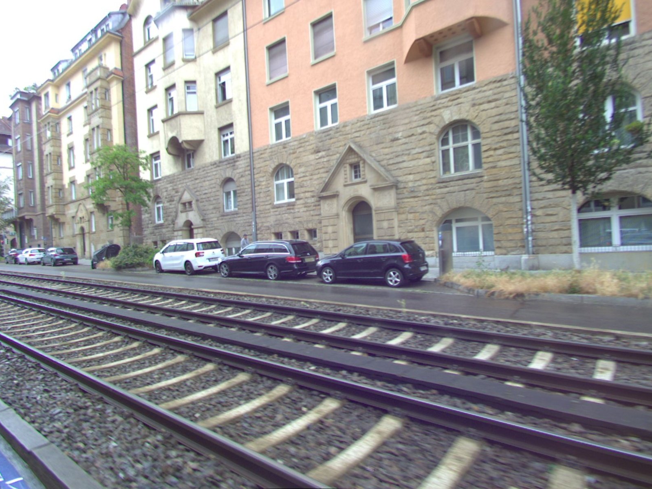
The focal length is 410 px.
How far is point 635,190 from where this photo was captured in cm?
1291

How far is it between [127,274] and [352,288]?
13963 mm

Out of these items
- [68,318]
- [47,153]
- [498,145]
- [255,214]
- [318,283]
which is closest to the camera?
[68,318]

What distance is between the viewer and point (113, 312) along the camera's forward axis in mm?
8360

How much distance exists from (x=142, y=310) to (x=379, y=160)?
1183 centimetres

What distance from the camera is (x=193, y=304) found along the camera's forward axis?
1023cm

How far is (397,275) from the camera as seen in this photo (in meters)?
12.5

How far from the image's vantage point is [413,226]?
55.6ft

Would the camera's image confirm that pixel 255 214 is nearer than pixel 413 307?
No

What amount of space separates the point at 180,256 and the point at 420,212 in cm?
1116

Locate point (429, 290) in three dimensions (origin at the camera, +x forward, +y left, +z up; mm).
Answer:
(11444, -2861, -1249)

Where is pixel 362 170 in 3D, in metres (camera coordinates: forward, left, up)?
(18.15, -1.62, 3.20)

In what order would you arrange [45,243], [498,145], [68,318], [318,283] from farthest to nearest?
1. [45,243]
2. [498,145]
3. [318,283]
4. [68,318]

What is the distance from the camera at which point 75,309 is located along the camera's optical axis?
949 cm

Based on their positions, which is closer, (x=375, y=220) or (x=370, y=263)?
(x=370, y=263)

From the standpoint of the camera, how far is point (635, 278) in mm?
9567

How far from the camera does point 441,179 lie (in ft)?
52.8

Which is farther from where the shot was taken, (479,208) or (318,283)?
(479,208)

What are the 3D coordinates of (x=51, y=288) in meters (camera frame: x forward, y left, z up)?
(15.27, 10.70, -1.66)

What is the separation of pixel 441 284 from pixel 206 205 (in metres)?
17.5

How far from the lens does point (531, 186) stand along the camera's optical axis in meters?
14.2

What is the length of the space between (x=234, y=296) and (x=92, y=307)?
335 centimetres

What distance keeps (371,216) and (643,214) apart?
965cm
